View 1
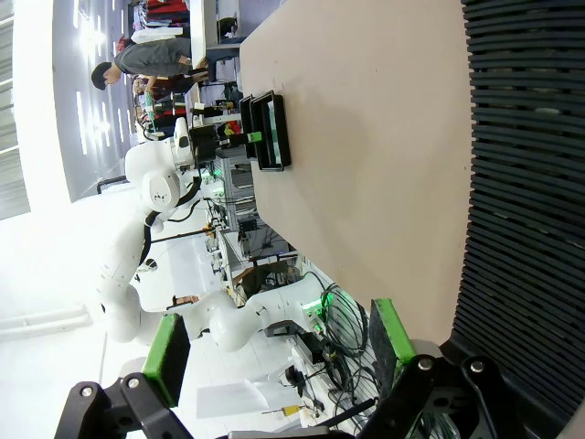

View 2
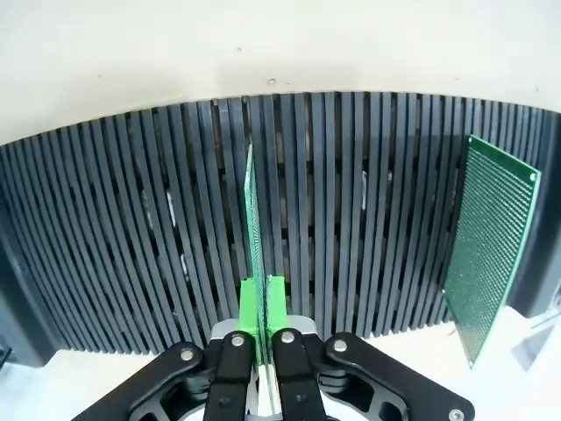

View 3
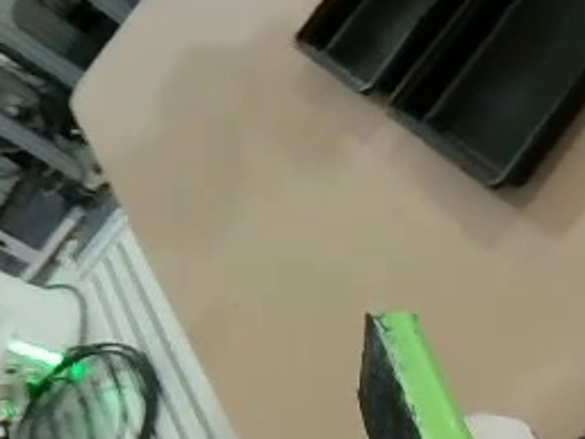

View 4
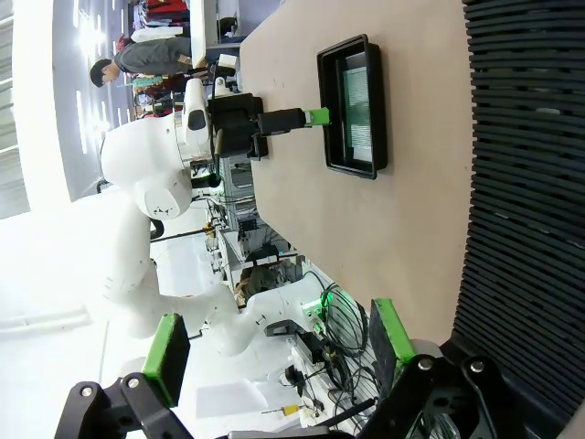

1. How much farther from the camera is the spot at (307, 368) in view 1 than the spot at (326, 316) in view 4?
8.6 inches.
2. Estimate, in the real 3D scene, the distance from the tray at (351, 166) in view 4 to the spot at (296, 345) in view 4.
41.2 inches.
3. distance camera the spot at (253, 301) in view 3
25.4 inches.
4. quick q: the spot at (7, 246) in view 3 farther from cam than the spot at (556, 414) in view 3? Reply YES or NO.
YES.
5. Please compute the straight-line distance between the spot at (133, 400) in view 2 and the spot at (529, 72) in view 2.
11.8 inches.
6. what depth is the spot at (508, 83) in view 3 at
22.1 inches.
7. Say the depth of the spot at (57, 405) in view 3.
40.0 inches.
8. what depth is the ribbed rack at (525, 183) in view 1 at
8.7 inches.
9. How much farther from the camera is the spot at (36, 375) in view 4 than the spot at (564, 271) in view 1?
104.7 inches.
